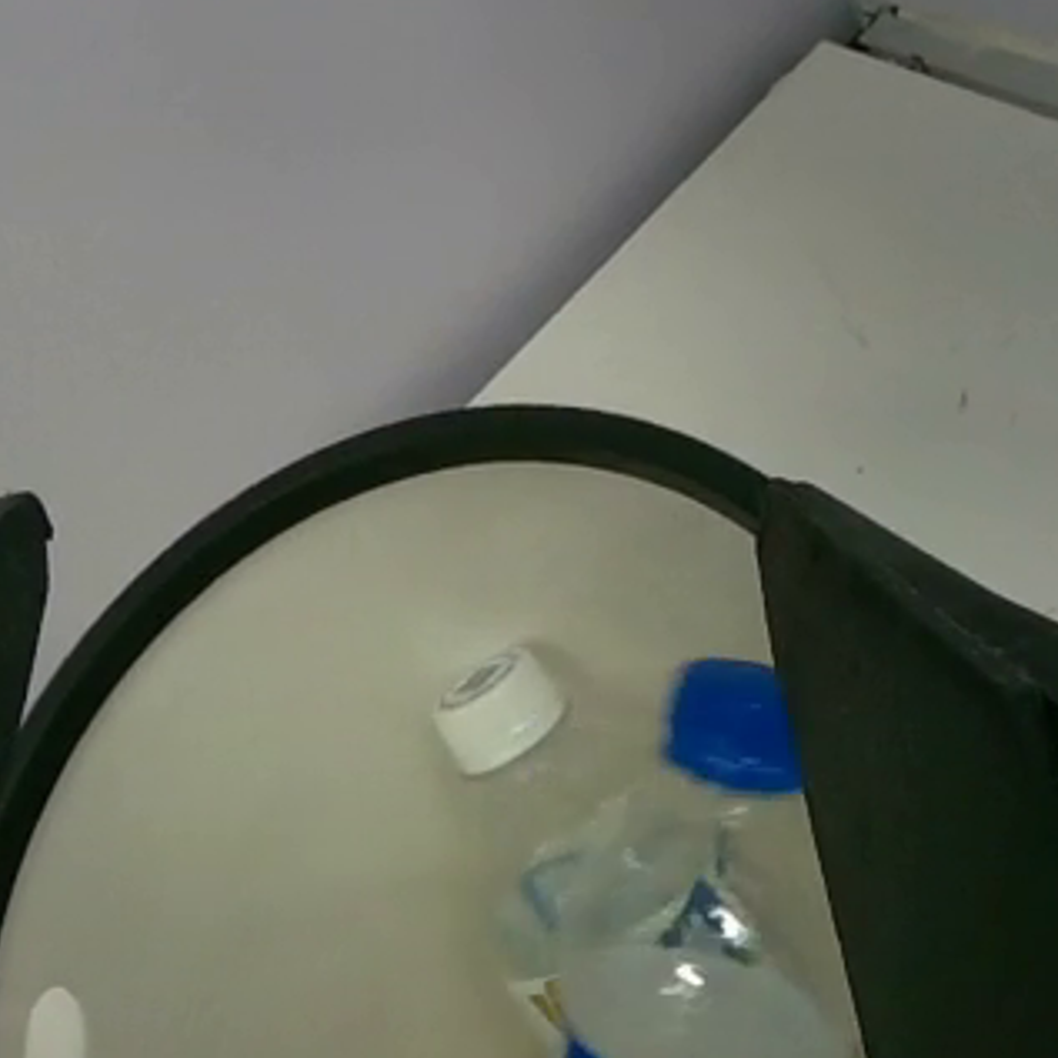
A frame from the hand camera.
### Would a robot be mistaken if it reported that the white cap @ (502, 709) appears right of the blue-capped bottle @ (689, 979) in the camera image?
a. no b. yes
b

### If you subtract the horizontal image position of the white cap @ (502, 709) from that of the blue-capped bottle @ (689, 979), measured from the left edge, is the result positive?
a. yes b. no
a

